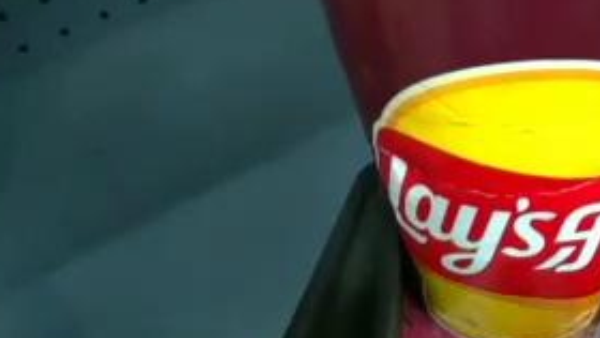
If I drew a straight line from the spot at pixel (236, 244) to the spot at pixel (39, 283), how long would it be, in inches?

3.6 in

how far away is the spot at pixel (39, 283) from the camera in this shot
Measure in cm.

35.6 cm

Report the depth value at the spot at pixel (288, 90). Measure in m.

0.408 m

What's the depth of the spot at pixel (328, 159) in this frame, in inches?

14.5 in

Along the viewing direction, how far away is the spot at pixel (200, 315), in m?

0.324 m

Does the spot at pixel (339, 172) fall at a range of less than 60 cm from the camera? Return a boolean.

true

